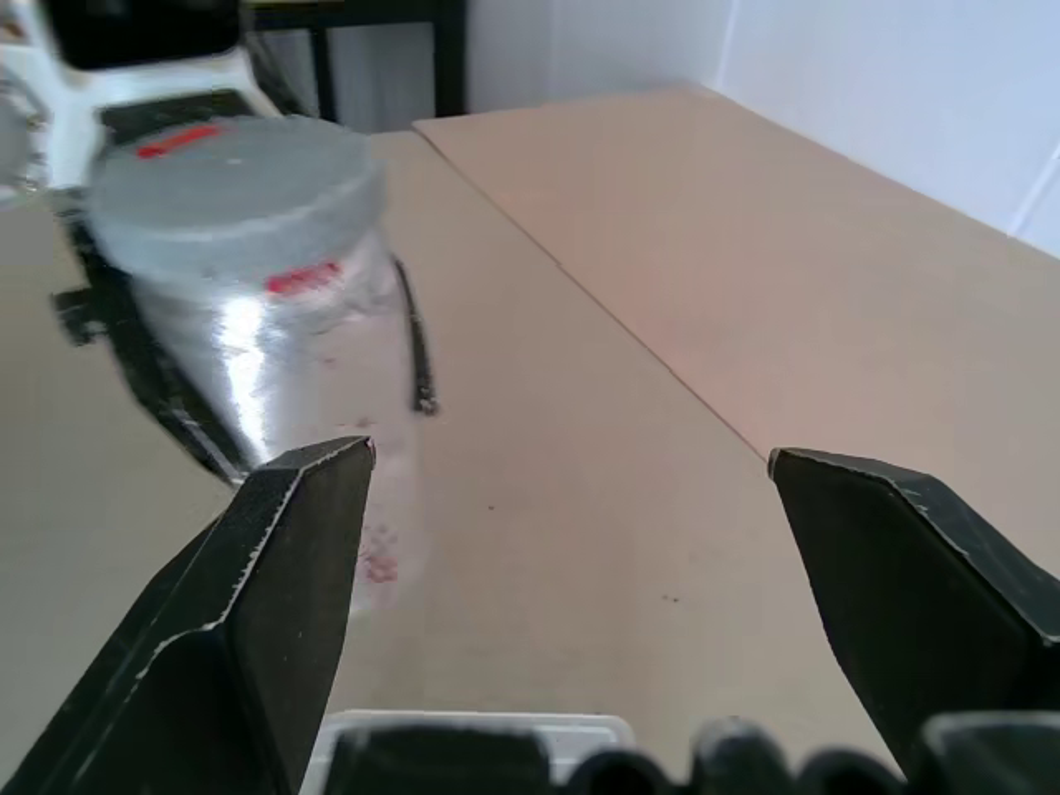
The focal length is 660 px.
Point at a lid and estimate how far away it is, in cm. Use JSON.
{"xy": [222, 202], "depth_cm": 11.3}
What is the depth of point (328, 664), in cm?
8.0
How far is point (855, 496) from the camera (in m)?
0.081
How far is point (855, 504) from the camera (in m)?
0.081
